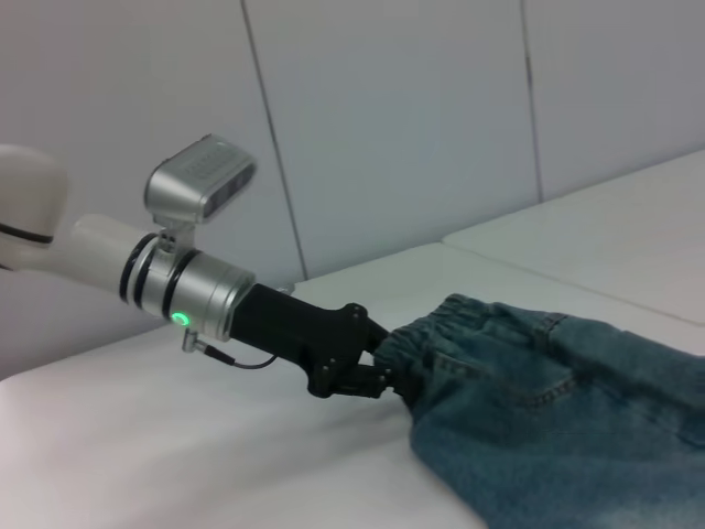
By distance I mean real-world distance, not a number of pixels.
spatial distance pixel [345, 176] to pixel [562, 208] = 315 mm
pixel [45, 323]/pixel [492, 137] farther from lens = pixel [492, 137]
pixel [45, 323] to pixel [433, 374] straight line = 533 mm
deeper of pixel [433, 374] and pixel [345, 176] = pixel [345, 176]
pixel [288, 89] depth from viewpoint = 815 mm
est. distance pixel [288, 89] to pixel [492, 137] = 298 mm
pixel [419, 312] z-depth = 701 mm
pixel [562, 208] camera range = 945 mm
